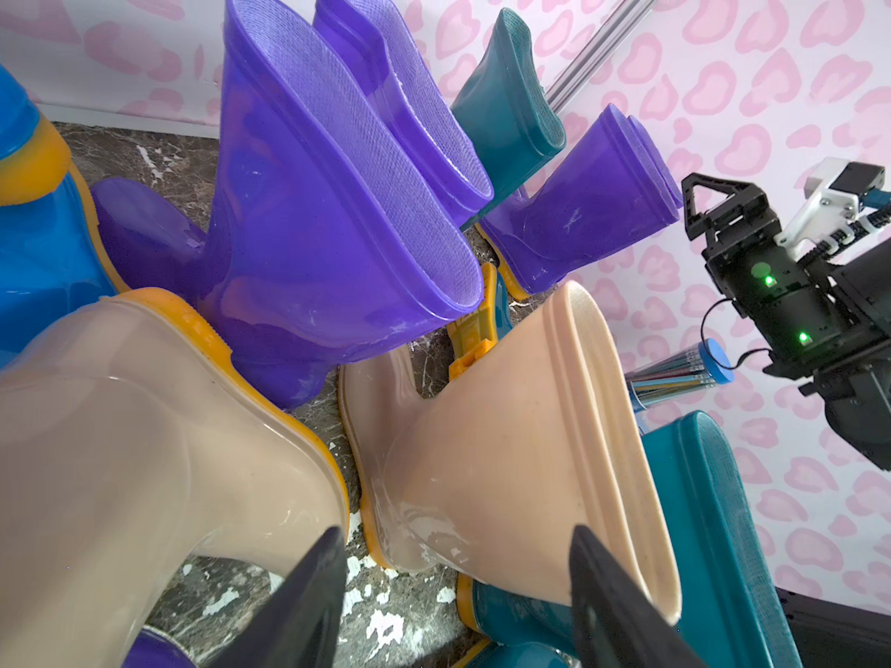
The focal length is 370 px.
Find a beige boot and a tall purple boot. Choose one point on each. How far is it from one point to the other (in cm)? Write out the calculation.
Beige boot: at (113, 455), depth ≈ 16.2 cm
Tall purple boot: at (607, 198), depth ≈ 52.0 cm
Gap across the image ≈ 42.5 cm
Depth gap = 52.0 − 16.2 = 35.8 cm
Distance = √(gap across the image² + depth gap²) = √(42.5² + 35.8²) = 55.6 cm
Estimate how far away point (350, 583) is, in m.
0.337
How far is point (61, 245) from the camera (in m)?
0.239
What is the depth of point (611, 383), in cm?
23.0
